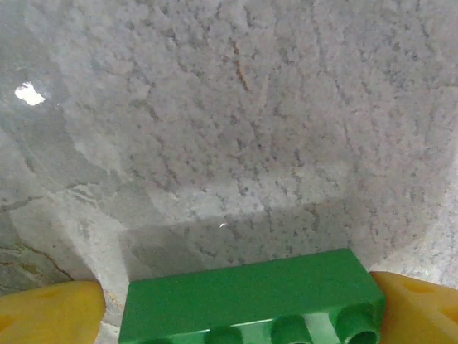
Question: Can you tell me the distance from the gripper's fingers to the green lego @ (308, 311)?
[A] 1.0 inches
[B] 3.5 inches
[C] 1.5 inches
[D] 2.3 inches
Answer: [A] 1.0 inches

